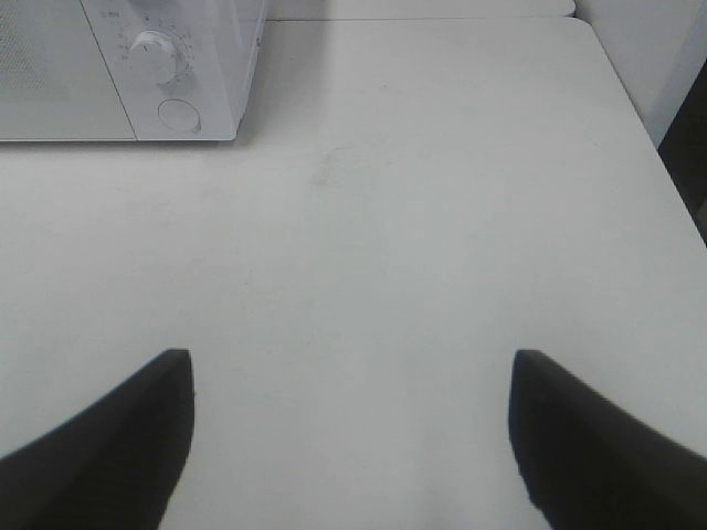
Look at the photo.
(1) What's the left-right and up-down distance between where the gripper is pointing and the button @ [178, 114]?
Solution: 15cm to the left, then 0cm up
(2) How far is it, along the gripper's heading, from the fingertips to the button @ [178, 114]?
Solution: roughly 40cm
